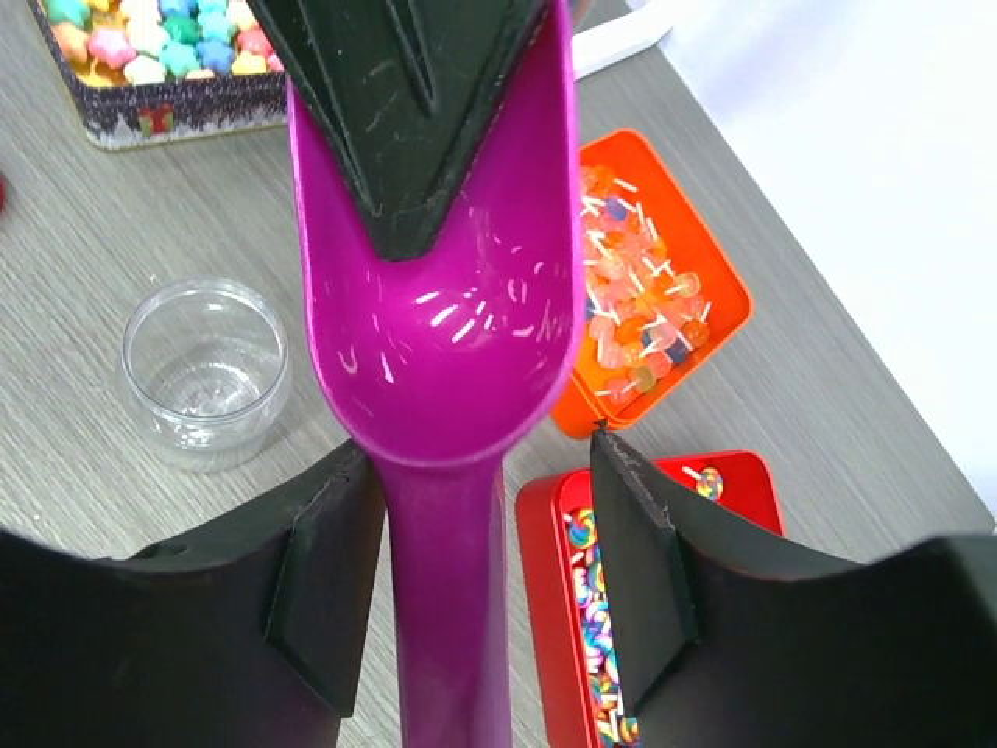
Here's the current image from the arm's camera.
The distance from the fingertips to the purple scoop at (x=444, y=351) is 2.8cm.
